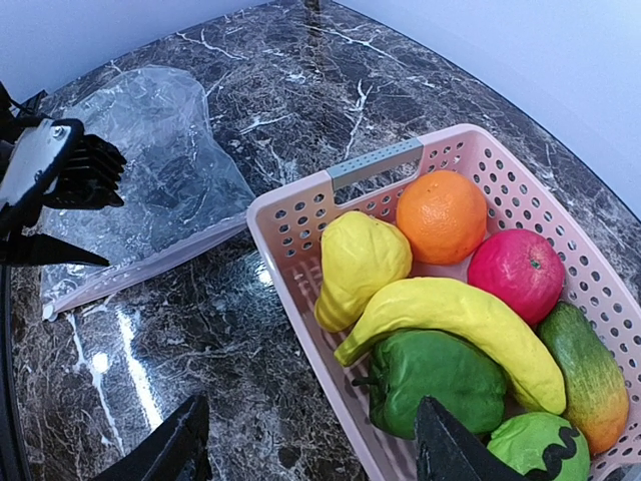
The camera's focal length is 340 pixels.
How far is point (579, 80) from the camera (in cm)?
31.7
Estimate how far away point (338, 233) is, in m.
0.22
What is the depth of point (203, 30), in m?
0.62
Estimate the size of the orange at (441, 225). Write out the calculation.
Real size ≈ 7.1 cm
Endpoints: (441, 170), (441, 264)
Size in the image = 264 - 170 = 94 px
